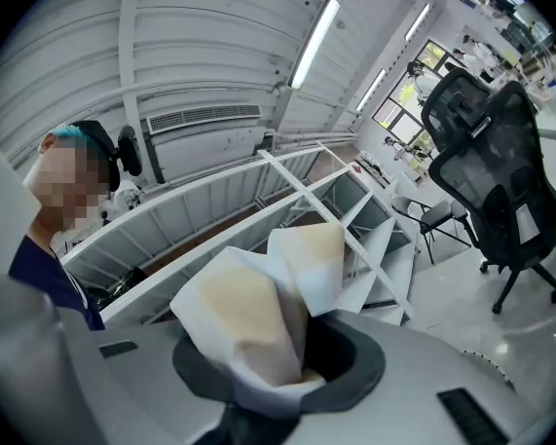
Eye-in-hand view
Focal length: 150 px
What's the distance between point x=277, y=166 and point x=300, y=92? Report lengths in m. Answer: The direct distance between point x=277, y=166 and point x=300, y=92 works out to 1.76 m.
Check whether point x=267, y=166 lies at a greater depth than point x=395, y=183. Yes or no? Answer: No
How far from the camera would you say point x=300, y=92 is? Report lengths in m. Answer: From where the picture was taken, point x=300, y=92 is about 1.90 m away.
Can you tell how far point x=181, y=242 is from the camera? Report lengths in m. Answer: As far as I can tell, point x=181, y=242 is 1.15 m from the camera.
Depth to point x=346, y=121, please. Report lengths in m. Answer: The camera sees point x=346, y=121 at a depth of 3.53 m.
Point x=267, y=166 from point x=214, y=115, distance? Report lengths in m. Answer: As the crow flies, point x=267, y=166 to point x=214, y=115 is 0.76 m.
What's the spatial distance between point x=395, y=183 and point x=181, y=242? Report lengths in m. Answer: The direct distance between point x=395, y=183 and point x=181, y=242 works out to 3.58 m.
